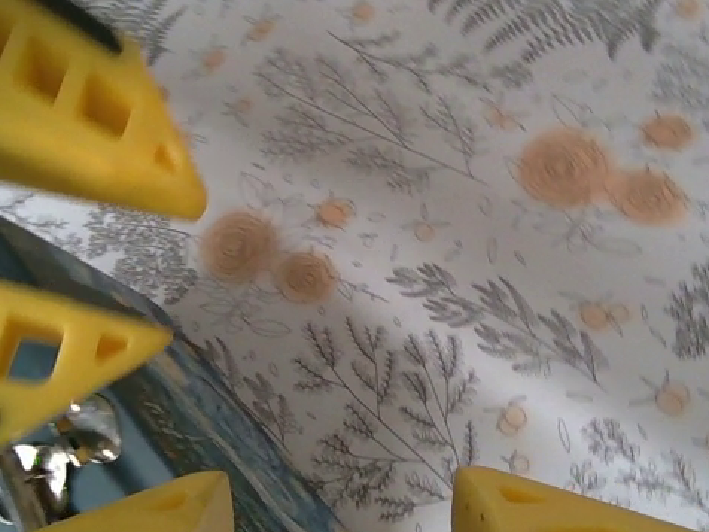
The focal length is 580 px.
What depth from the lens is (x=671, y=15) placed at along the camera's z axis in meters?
0.325

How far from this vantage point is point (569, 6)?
0.335 meters

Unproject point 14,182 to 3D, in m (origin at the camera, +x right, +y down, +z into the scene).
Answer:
(-0.078, -0.019, 0.130)

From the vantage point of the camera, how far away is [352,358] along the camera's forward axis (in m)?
0.280

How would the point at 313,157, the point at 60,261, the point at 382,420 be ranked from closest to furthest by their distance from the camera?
the point at 60,261
the point at 382,420
the point at 313,157

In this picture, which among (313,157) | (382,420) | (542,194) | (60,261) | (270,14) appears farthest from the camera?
(270,14)

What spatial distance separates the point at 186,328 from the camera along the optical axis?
0.971ft

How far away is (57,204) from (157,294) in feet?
0.293

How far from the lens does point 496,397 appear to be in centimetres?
26.6

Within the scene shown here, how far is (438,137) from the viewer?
316 mm

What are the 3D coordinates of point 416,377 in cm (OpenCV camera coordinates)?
(2.9, 5.2, 27.3)

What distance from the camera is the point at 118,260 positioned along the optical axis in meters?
0.314

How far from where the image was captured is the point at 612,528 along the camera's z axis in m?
0.071

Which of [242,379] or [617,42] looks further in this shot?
[617,42]

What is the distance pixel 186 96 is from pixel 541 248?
0.222m

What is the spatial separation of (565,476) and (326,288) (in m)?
0.138

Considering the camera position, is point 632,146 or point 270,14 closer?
point 632,146

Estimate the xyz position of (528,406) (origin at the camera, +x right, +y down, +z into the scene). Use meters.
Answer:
(0.078, 0.063, 0.263)

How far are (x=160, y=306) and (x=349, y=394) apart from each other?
0.363ft

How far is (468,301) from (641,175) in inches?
4.30

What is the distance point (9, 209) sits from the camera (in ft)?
1.100

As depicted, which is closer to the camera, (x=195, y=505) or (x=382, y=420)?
(x=195, y=505)

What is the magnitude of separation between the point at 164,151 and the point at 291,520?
0.419ft
